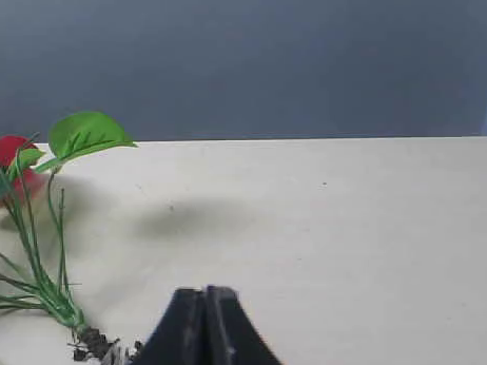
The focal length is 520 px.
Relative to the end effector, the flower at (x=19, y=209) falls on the left.
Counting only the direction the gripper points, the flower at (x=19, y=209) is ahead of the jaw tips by 35 centimeters.
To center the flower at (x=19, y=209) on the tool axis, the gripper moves 17 centimeters left and 12 centimeters down.
